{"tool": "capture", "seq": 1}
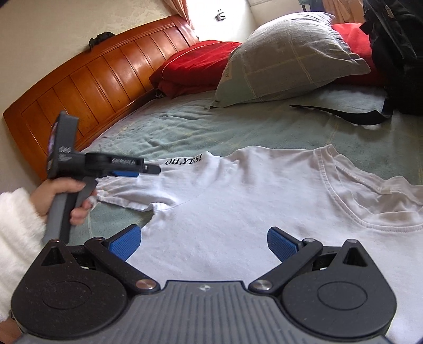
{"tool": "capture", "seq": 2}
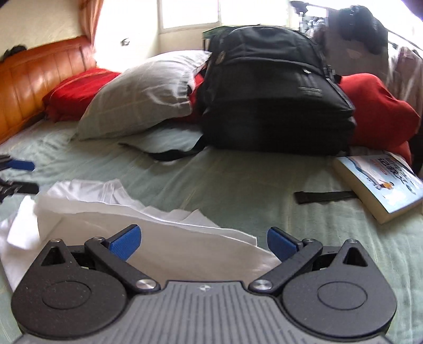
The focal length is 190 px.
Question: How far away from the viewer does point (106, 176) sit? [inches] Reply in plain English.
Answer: The camera is separated from point (106, 176) by 14.9 in.

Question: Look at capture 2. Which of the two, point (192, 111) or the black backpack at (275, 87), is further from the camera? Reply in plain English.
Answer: When point (192, 111) and the black backpack at (275, 87) are compared by camera distance, the farther is point (192, 111).

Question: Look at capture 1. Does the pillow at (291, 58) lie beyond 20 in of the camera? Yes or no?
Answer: No.

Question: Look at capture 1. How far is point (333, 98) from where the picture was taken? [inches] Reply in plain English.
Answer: Seen from the camera, point (333, 98) lies at a depth of 13.4 in.

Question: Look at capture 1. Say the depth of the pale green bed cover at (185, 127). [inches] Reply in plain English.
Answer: The depth of the pale green bed cover at (185, 127) is 20.7 in.

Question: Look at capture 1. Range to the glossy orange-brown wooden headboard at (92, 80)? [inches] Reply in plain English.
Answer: The distance between the lens and the glossy orange-brown wooden headboard at (92, 80) is 37.4 in.

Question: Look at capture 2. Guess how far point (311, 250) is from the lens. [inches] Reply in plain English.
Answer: The scene depth at point (311, 250) is 2.9 in.

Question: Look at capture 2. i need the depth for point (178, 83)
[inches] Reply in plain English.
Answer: The camera is separated from point (178, 83) by 21.1 in.

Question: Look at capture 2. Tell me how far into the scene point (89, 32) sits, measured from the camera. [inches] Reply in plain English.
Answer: The depth of point (89, 32) is 43.2 in.

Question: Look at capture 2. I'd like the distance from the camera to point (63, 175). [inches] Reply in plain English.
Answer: The camera sees point (63, 175) at a depth of 15.5 in.

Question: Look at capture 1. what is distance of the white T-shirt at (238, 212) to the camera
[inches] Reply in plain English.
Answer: From the lens, the white T-shirt at (238, 212) is about 8.8 in away.

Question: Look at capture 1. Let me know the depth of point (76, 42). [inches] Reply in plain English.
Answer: The z-distance from the camera to point (76, 42) is 32.6 in.

